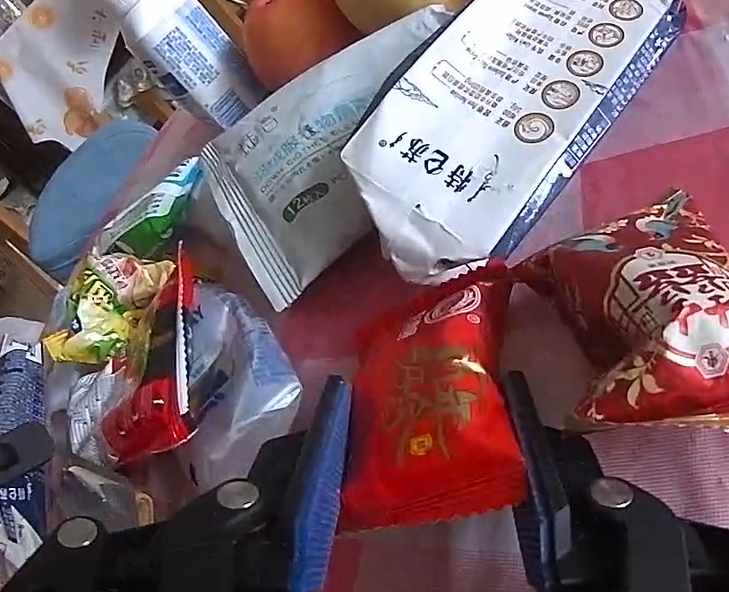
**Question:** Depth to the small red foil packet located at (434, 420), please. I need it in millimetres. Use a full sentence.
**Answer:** The distance between the lens and the small red foil packet located at (434, 420) is 99 mm.

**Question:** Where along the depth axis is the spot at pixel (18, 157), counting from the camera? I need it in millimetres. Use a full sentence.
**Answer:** The camera is separated from the spot at pixel (18, 157) by 1369 mm.

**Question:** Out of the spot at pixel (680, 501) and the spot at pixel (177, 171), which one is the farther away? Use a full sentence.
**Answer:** Comparing the spot at pixel (177, 171) and the spot at pixel (680, 501), the more distant object is the spot at pixel (177, 171).

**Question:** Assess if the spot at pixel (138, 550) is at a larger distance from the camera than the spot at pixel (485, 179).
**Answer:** No

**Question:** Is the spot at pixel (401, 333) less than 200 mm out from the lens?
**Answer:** Yes

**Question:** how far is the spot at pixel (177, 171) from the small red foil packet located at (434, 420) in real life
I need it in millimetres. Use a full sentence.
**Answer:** Taking depth into account, the small red foil packet located at (434, 420) and the spot at pixel (177, 171) are 255 mm apart.

